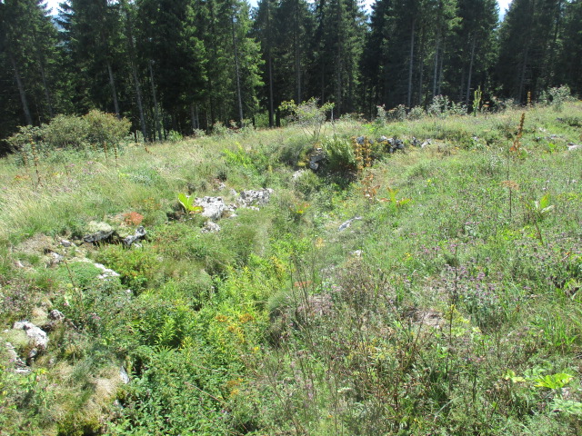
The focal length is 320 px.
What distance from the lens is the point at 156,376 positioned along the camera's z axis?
10.9ft

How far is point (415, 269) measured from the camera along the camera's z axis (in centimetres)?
376

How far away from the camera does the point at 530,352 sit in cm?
235

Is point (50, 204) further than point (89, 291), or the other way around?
point (50, 204)

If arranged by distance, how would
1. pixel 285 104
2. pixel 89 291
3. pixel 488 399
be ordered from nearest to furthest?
1. pixel 488 399
2. pixel 89 291
3. pixel 285 104

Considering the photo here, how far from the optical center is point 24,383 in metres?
2.72

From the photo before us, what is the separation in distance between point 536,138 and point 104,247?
1208 cm

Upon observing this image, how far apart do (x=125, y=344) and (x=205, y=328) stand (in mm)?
910

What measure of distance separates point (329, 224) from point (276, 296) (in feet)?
11.4

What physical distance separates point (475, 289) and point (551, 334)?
674mm

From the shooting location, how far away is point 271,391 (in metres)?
2.68

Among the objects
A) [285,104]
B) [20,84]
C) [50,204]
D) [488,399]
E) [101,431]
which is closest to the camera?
[488,399]

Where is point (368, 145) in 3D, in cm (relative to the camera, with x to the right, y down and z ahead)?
(266, -247, 1088)

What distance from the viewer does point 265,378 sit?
2883 millimetres

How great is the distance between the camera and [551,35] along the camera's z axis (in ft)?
94.6

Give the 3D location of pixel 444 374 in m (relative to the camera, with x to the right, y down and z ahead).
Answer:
(1.16, 1.18, 2.40)

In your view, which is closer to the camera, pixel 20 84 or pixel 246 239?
pixel 246 239

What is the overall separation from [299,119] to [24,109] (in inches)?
977

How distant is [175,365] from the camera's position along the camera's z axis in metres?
3.37

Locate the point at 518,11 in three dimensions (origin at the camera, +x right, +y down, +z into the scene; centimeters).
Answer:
(2047, -1859, 2861)

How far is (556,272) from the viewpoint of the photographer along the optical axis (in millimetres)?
3094

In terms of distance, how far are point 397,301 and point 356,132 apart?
34.5 ft

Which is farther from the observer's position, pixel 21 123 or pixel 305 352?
pixel 21 123
